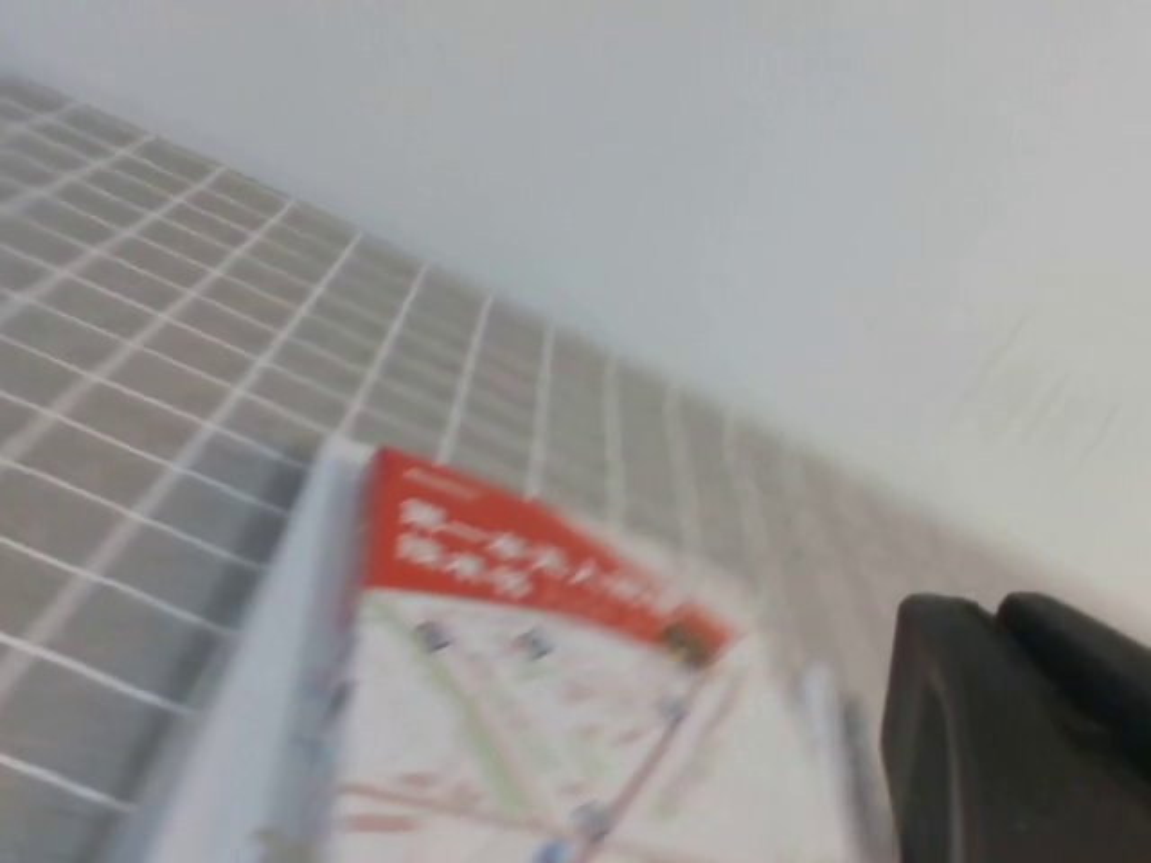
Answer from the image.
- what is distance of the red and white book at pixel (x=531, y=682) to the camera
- 34.1 cm
